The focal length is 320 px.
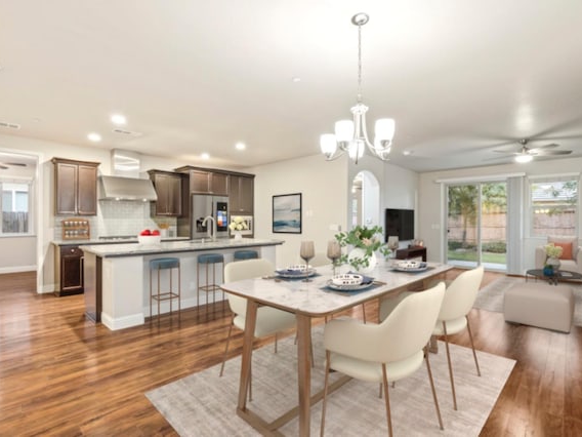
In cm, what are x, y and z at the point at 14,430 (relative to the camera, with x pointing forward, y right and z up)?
(191, -167, -128)

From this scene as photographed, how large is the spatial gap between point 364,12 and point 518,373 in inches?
119

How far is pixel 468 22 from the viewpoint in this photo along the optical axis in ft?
6.91

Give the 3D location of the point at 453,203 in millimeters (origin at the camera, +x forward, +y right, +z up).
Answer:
(8284, 4276, 395)

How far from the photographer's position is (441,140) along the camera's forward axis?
5160 millimetres

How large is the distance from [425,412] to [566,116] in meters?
4.08

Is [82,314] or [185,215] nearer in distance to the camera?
[82,314]

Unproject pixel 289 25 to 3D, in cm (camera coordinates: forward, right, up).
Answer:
(216, -1, 133)

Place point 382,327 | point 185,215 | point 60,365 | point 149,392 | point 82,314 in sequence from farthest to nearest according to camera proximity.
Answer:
1. point 185,215
2. point 82,314
3. point 60,365
4. point 149,392
5. point 382,327

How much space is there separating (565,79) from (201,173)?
231 inches

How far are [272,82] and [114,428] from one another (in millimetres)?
2966

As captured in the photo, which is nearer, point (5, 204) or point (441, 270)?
point (441, 270)

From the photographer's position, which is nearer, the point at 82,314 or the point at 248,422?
the point at 248,422

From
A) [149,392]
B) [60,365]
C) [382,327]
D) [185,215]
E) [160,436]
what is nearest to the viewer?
[382,327]

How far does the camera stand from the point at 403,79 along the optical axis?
2973 millimetres

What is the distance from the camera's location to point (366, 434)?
6.10 ft

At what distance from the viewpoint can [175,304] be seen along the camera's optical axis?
4361 mm

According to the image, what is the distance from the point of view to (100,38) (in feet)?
7.65

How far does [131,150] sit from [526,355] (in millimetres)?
6650

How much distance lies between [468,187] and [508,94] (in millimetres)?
5231

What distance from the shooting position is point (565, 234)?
6.69 meters

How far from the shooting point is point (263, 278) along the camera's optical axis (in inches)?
92.1

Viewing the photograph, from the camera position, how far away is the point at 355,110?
2461 mm
